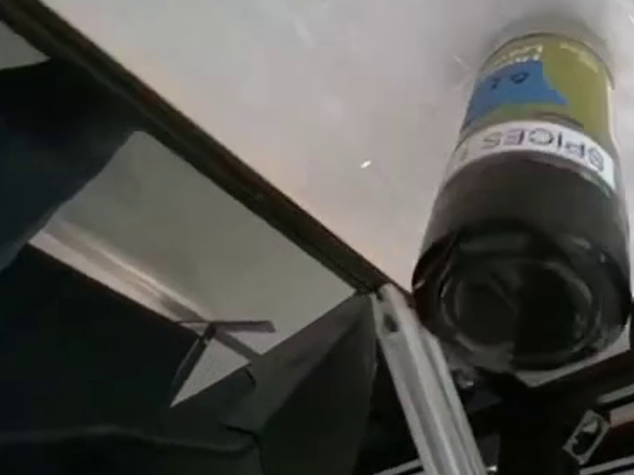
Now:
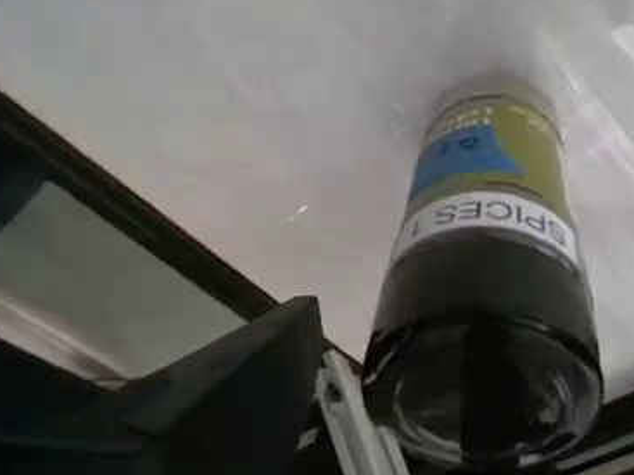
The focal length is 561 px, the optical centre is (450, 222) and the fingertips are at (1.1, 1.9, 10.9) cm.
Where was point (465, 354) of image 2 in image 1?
[503, 263]
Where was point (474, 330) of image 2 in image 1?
[511, 240]
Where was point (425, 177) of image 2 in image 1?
[476, 109]
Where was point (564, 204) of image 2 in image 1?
[607, 135]
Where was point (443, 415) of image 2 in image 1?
[485, 319]
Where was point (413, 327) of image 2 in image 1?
[456, 235]
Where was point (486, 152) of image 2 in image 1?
[534, 86]
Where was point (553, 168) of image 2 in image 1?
[599, 102]
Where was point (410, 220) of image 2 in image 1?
[460, 148]
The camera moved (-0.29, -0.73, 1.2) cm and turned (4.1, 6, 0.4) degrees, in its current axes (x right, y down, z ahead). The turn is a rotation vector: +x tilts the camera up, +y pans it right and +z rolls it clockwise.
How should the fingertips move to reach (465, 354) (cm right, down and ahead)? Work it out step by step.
In image 1: (503, 263)
Lens distortion: small
Without the rotation = (503, 263) rotated by (-4.1, -6, -0.4) degrees = (445, 303)
Parallax in y = 303 - 354 = -51 px
Pixels from centre = 303 - 222 = 81 px
Depth = (focal length * move down - pixels from centre * move ahead) / parallax = (561 * (-0.73) - 81 * 1.2) / (-51) = (-409.53 - 97.2) / (-51) = -506.73 / (-51) = 9.9 cm
Right of the camera = (x - centre x) * depth / focal length = (465 - 450) * 9.9 / 561 = 0.3 cm
Down from the camera = (y - centre y) * depth / focal length = (354 - 222) * 9.9 / 561 = 2.3 cm
Offset = (right, down, depth) - fingertips = (0.3, 2.3, 9.9) - (1.1, 1.9, 10.9) = (-0.8, 0.4, -1.0) cm
Between the fingers? yes
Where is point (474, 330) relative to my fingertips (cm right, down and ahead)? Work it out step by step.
In image 1: (511, 240)
Lens distortion: small
Without the rotation = (511, 240) rotated by (-4.1, -6, -0.4) degrees = (452, 280)
Parallax in y = 280 - 330 = -50 px
Pixels from centre = 280 - 222 = 58 px
Depth = (focal length * move down - pixels from centre * move ahead) / parallax = (561 * (-0.73) - 58 * 1.2) / (-50) = (-409.53 - 69.6) / (-50) = -479.13 / (-50) = 9.6 cm
Right of the camera = (x - centre x) * depth / focal length = (474 - 450) * 9.6 / 561 = 0.4 cm
Down from the camera = (y - centre y) * depth / focal length = (330 - 222) * 9.6 / 561 = 1.8 cm
Offset = (right, down, depth) - fingertips = (0.4, 1.8, 9.6) - (1.1, 1.9, 10.9) = (-0.7, -0.1, -1.3) cm
Between the fingers? yes
